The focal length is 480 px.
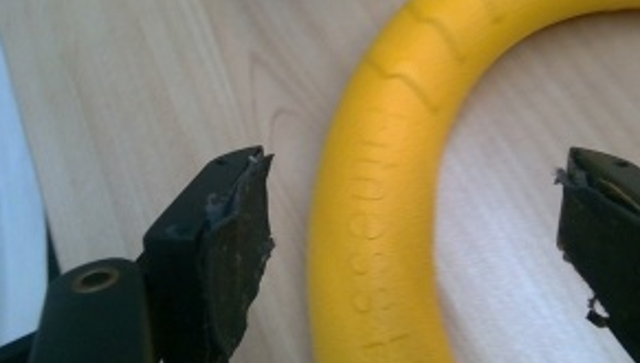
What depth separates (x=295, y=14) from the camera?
0.217 metres

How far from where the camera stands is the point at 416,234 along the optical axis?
14.3 cm

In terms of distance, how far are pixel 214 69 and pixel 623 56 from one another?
17.9 centimetres

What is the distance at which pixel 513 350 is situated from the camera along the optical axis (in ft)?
0.538

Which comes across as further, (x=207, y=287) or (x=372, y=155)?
(x=372, y=155)

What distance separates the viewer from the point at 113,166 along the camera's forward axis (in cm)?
20.5

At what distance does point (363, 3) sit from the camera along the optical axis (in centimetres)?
21.5

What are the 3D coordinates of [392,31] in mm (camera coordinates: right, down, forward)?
(26, -53, 164)

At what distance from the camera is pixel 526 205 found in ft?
0.584

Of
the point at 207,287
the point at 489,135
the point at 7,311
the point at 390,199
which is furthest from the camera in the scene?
the point at 7,311

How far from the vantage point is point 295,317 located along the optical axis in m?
0.177

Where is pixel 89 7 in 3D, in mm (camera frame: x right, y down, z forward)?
(-108, -82, 232)

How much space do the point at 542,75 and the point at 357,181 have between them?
0.348 feet

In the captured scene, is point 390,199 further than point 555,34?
No

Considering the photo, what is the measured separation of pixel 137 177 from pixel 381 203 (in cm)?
10.9

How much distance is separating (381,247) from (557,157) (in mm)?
93

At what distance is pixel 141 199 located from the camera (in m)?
0.199

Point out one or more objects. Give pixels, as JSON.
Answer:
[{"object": "yellow ring", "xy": [381, 251]}]
